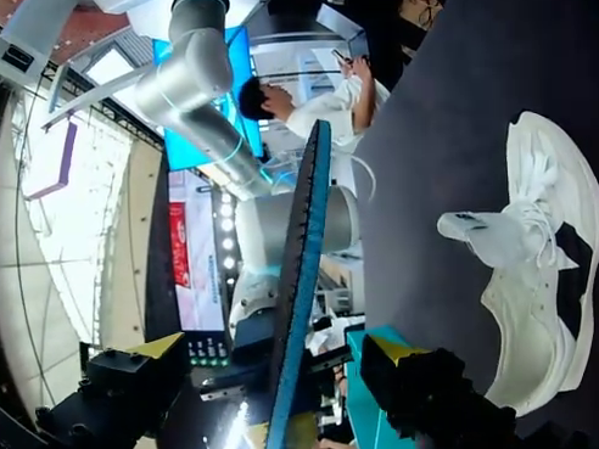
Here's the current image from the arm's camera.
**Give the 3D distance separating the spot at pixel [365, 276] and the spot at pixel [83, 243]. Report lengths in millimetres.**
~5420 millimetres

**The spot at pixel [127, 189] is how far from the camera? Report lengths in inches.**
~192.2 inches

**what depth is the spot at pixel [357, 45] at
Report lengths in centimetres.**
~112.0 centimetres

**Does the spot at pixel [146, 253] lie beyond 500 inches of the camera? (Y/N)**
N

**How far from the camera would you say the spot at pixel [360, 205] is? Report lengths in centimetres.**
~101.7 centimetres

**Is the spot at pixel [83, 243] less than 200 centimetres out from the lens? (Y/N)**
N

